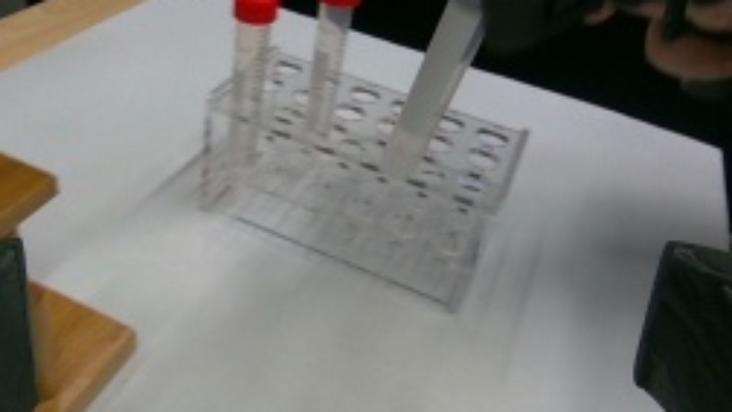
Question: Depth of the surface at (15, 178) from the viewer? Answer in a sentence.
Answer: Measured from the camera, the surface at (15, 178) is 8.6 inches away.

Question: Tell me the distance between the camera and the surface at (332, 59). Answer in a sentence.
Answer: Along the camera's viewing axis, the surface at (332, 59) is 13.5 inches out.

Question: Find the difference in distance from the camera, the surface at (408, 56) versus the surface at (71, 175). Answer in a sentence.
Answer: From the viewpoint, the surface at (408, 56) is farther than the surface at (71, 175) by approximately 8.3 inches.

